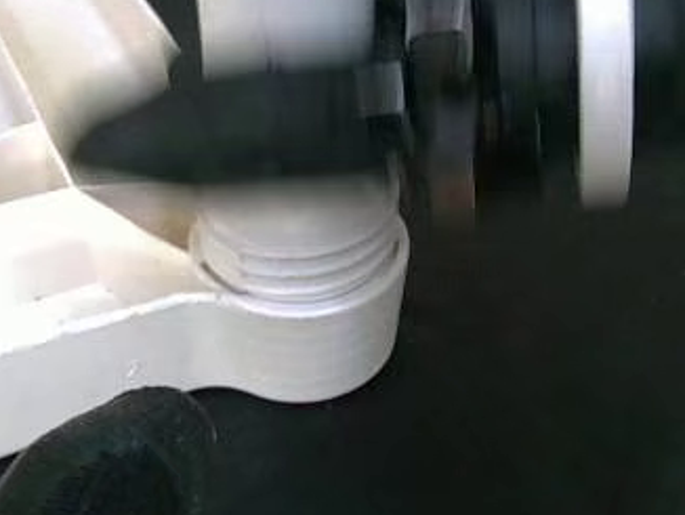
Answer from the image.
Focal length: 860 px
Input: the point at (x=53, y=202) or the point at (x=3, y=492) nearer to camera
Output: The point at (x=3, y=492).
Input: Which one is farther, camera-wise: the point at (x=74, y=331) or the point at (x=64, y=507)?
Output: The point at (x=74, y=331).
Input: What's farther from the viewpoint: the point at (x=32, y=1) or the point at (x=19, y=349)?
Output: The point at (x=32, y=1).
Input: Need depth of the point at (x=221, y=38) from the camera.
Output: 189 mm.
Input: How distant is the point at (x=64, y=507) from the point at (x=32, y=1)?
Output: 277 mm.
